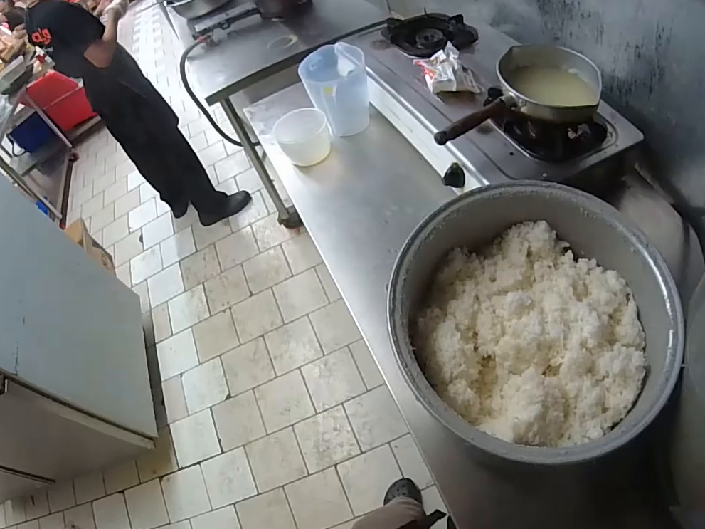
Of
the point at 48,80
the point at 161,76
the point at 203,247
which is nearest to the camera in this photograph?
the point at 203,247

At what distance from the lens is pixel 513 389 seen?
474mm

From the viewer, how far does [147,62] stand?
377.3 centimetres

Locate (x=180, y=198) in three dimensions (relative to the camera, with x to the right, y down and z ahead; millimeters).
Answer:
(-865, -354, 2098)

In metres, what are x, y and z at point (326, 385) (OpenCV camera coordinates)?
(-0.091, 0.435, 1.540)

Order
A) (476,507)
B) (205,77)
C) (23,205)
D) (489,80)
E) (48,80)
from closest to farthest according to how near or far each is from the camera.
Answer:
1. (476,507)
2. (489,80)
3. (23,205)
4. (205,77)
5. (48,80)

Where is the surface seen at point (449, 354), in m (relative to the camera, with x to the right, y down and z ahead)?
(0.113, 0.102, 0.490)

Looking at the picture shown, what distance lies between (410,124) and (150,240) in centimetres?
179.1

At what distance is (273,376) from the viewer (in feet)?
5.214

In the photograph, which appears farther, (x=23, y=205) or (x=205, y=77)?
(x=205, y=77)

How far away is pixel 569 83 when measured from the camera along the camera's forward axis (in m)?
0.741

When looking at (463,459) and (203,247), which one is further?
(203,247)

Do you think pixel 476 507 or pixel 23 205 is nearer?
pixel 476 507

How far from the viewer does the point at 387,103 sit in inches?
36.51

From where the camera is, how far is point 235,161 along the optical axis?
7.967 feet

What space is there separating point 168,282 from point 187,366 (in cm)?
50.1

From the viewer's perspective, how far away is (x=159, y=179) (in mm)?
1904

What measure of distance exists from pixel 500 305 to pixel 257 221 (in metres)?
1.682

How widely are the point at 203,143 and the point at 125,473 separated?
1.975 metres

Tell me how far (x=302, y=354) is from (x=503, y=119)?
1174mm

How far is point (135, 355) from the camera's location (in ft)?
5.086

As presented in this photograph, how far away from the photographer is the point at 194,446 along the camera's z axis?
4.850ft

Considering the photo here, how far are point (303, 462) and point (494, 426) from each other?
1113 mm
